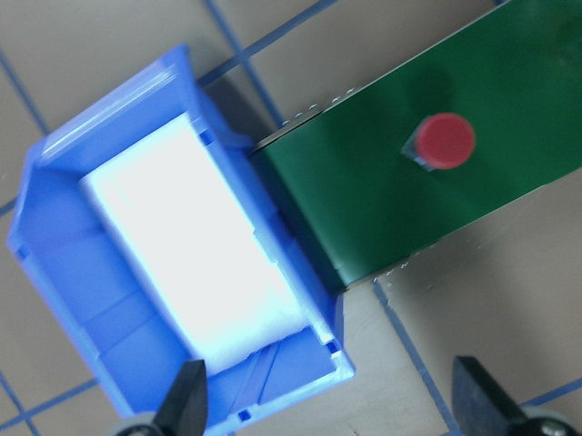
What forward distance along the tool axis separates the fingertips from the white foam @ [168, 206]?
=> 0.286 meters
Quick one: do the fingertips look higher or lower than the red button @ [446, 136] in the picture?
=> lower
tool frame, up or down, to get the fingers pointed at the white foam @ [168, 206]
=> up
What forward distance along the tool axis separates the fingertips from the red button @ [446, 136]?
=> 0.140 meters
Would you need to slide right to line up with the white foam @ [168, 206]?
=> nope
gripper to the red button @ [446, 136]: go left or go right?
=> right
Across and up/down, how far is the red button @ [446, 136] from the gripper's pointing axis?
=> right 0.091 meters, up 0.099 meters
